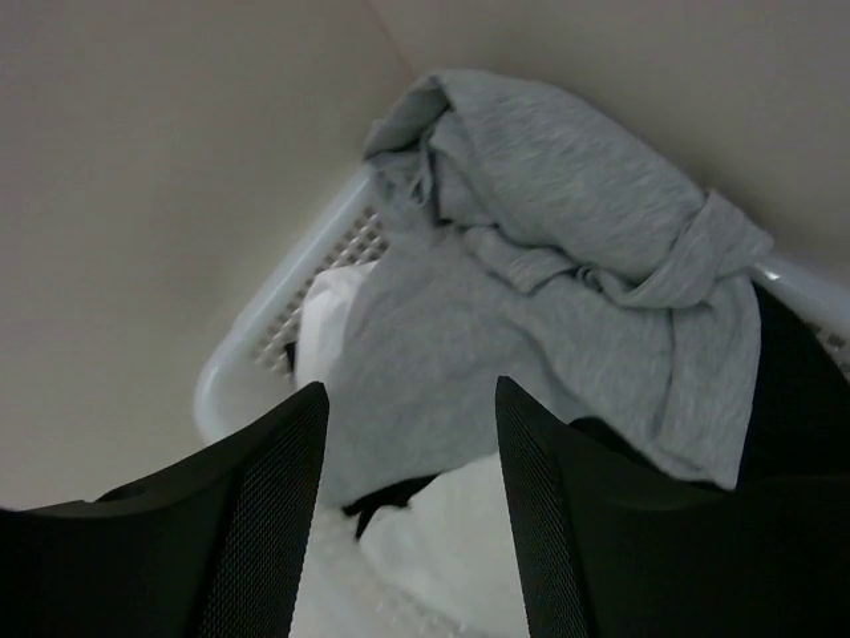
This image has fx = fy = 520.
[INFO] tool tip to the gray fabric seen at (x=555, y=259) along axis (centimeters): 9
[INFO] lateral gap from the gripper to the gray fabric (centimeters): right: 6
